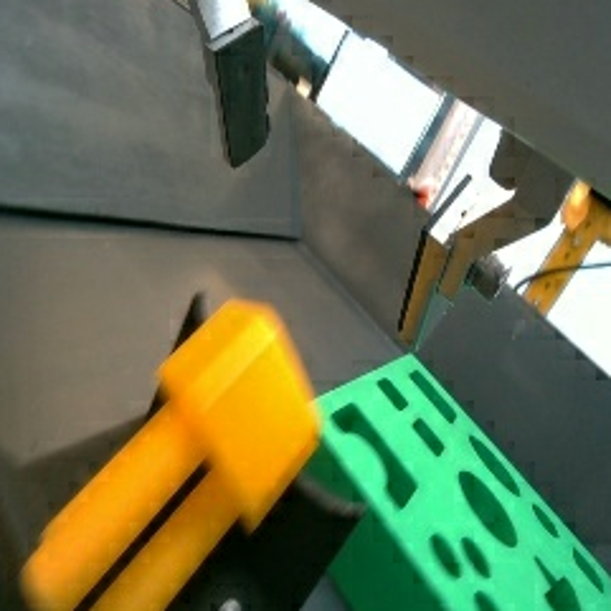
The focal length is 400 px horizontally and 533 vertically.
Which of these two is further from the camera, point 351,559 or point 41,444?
point 351,559

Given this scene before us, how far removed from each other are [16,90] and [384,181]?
0.46m

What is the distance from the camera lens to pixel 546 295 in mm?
567

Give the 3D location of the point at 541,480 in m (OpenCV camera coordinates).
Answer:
(0.304, 0.169, 0.508)

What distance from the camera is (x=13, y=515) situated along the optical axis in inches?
5.35

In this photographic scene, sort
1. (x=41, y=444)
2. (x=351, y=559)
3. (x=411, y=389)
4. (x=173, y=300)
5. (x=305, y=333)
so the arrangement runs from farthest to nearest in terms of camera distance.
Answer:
(x=305, y=333) > (x=411, y=389) > (x=173, y=300) > (x=351, y=559) > (x=41, y=444)

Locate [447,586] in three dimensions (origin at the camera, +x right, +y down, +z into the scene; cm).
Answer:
(7.8, 11.5, 21.6)

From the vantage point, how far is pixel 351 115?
2265mm

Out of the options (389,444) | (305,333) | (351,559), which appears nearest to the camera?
(351,559)

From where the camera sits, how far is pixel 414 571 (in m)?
0.21

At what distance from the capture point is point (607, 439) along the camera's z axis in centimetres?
48.5

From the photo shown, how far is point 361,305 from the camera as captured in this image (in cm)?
61.1

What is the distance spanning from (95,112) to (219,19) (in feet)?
0.91

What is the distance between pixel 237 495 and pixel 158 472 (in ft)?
0.10

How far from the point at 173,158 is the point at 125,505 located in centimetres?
35.1

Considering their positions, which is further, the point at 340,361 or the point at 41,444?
the point at 340,361

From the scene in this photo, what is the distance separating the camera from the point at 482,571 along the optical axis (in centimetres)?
25.3

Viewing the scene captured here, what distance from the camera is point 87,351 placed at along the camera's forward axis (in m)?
0.25

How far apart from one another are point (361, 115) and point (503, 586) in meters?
2.21

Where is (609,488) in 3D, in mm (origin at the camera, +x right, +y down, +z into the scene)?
(370, 167, 480)

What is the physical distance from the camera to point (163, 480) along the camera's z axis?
13.7 centimetres

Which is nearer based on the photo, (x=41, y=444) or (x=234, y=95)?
(x=234, y=95)

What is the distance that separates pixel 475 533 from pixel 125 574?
22.4cm
